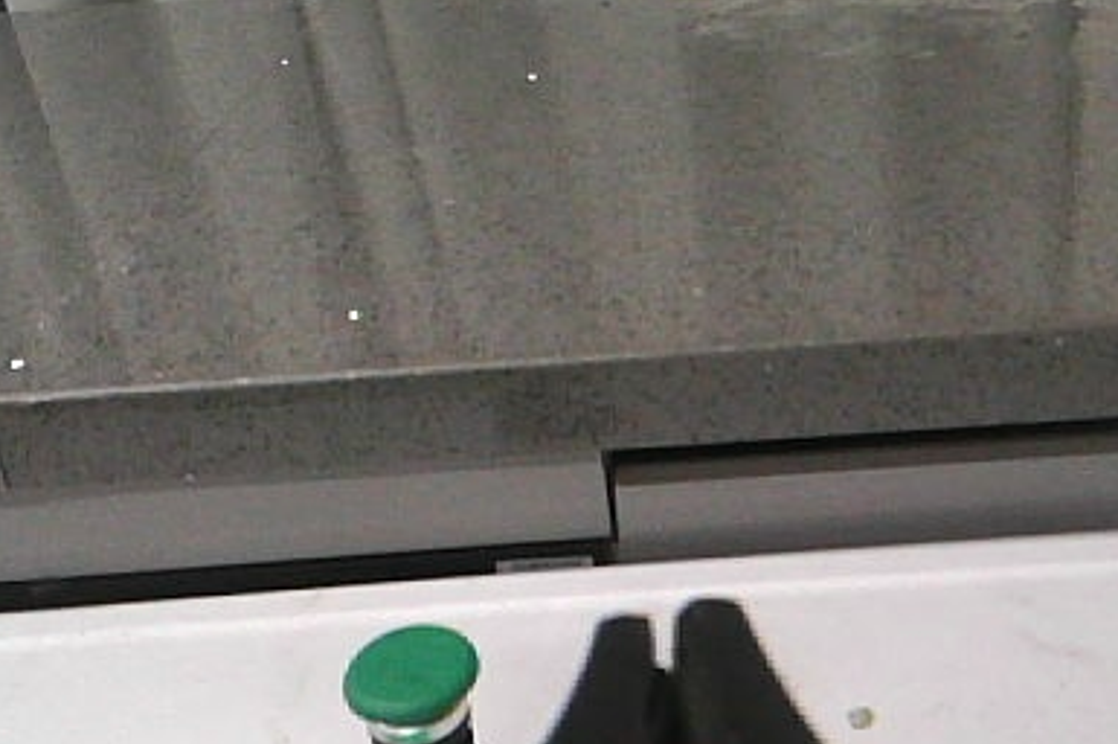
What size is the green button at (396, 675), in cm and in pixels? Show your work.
True span ≈ 3.7 cm
Edges: (347, 675), (477, 675)
Span in pixels = 477 - 347 = 130 px
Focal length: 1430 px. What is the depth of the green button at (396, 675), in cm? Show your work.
Depth = focal length * true span / span in pixels = 1430 * 3.7 / 130 = 40.7 cm
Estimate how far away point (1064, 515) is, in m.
0.56
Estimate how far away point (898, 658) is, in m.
0.51
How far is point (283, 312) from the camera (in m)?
0.57
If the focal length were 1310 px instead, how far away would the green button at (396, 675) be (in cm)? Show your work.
Depth = focal length * true span / span in pixels = 1310 * 3.7 / 130 = 37.3 cm
